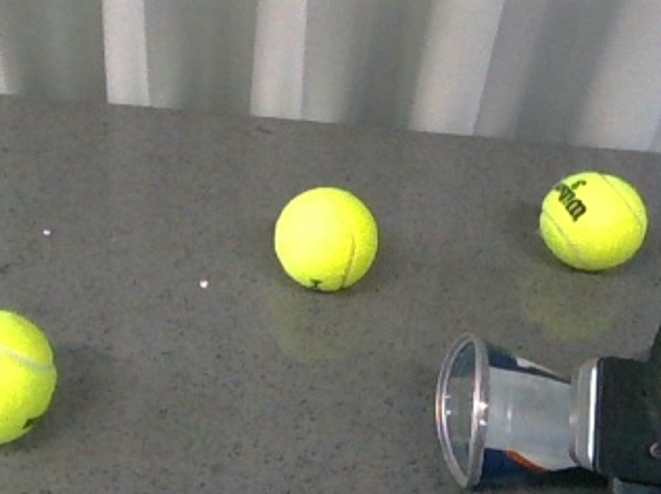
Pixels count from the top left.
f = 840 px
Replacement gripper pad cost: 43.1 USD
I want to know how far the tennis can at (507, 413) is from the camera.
0.408 m

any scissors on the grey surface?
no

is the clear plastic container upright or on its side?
on its side

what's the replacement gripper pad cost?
43.1 USD

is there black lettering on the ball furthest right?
yes

